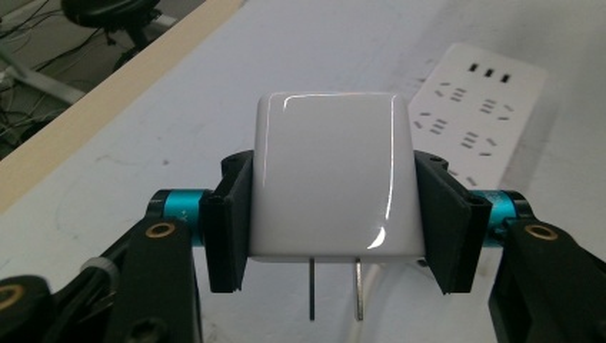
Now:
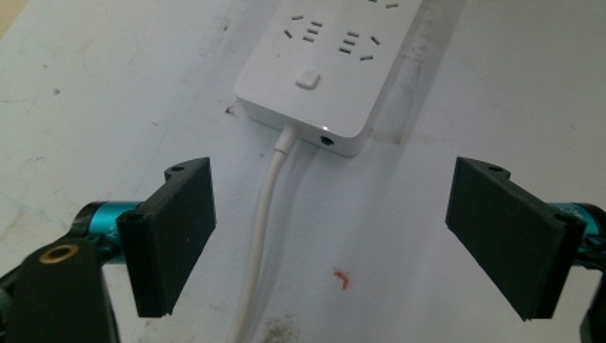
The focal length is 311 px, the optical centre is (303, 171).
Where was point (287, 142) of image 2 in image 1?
hidden
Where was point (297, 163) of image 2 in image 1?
[387, 277]
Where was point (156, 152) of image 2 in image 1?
hidden
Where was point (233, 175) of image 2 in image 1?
[324, 276]
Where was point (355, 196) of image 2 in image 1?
[442, 322]
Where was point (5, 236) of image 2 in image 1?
hidden
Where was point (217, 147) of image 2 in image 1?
hidden
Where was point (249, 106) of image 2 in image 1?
hidden
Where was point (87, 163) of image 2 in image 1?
hidden
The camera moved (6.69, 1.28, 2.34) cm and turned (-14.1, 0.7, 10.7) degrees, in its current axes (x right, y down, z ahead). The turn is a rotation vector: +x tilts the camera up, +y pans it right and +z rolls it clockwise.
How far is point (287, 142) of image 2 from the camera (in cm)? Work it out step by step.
Match in image 1: hidden, so can't triangulate
Estimated depth ≈ 19.1 cm
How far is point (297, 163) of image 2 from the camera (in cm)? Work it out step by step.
Match in image 1: (387, 277)
Lens distortion: small
Corrected for the turn = (387, 277) rotated by (14.1, -0.7, -10.7) degrees = (390, 181)
Disparity in x = 390 - 297 = 93 px
Pixels from centre = 390 - 303 = 87 px
Depth = (focal length · move right - pixels from centre · move ahead) / disparity = (311 · 6.69 - 87 · 2.34) / 93 = (2080.59 - 203.58) / 93 = 1877.01 / 93 = 20.2 cm
